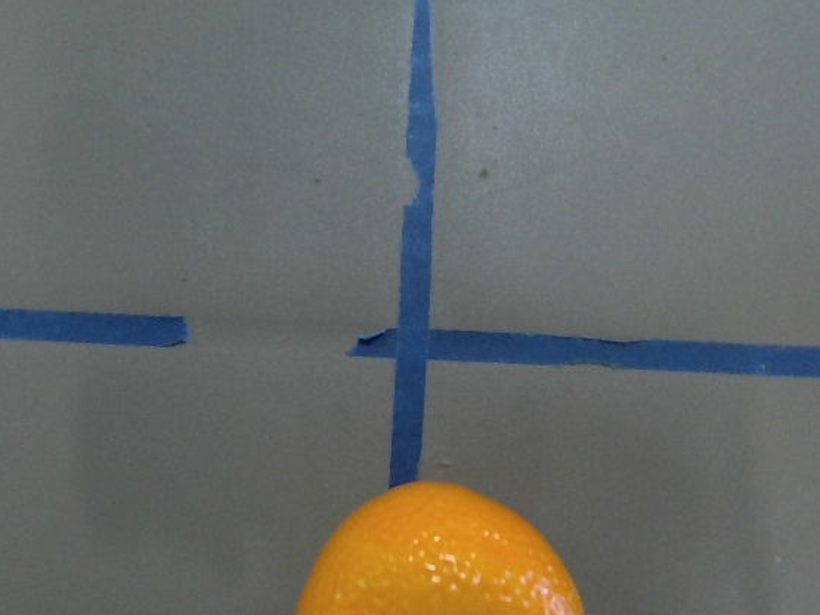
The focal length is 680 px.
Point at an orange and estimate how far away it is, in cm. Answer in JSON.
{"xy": [438, 600], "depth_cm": 15.8}
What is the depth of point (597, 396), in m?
0.218
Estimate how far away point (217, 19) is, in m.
0.234
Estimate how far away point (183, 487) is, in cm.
21.5
